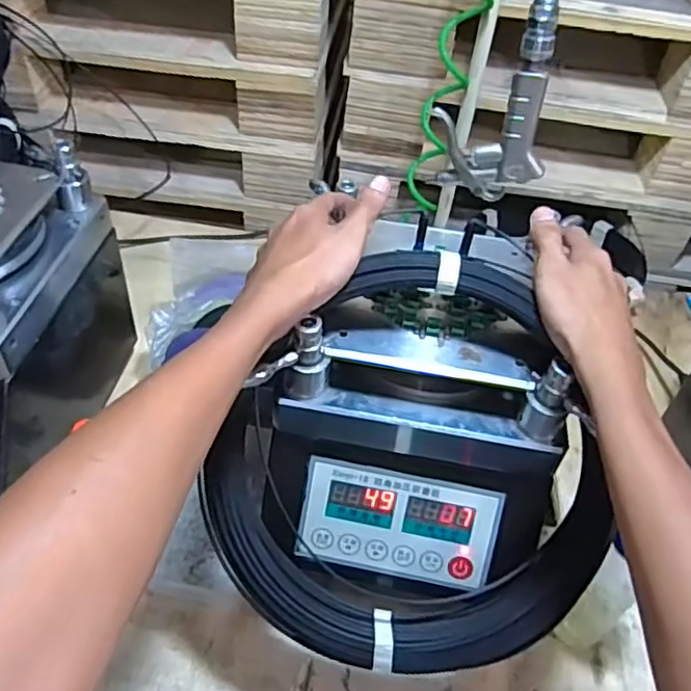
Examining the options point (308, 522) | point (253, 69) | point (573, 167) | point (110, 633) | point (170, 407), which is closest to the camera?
point (110, 633)

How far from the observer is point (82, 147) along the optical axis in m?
1.188

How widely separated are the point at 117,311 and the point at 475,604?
512 millimetres

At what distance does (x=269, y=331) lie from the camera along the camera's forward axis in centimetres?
40.1

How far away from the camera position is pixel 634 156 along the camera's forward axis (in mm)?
1078

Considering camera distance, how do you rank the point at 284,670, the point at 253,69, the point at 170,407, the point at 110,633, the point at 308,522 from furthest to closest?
the point at 253,69 → the point at 284,670 → the point at 308,522 → the point at 170,407 → the point at 110,633

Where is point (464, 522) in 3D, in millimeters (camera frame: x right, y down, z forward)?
(93, 138, 520)

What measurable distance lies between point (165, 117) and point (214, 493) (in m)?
0.779

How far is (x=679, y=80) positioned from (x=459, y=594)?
2.481ft

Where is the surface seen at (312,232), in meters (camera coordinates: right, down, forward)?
(-0.023, -0.079, 0.455)

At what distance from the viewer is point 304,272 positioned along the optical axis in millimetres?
429

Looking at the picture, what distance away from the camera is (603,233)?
103.8cm

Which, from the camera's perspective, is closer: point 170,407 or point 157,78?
point 170,407

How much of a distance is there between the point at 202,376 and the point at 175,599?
0.373 meters

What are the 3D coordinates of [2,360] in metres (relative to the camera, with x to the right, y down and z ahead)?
(-0.273, 0.011, 0.515)

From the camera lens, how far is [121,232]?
0.995m

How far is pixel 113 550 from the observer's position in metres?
0.265

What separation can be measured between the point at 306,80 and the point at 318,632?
771mm

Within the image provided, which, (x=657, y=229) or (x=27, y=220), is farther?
(x=657, y=229)

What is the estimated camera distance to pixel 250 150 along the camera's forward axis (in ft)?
3.496

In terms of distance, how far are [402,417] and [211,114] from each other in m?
0.777

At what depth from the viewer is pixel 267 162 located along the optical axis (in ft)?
3.546

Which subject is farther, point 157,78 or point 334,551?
point 157,78
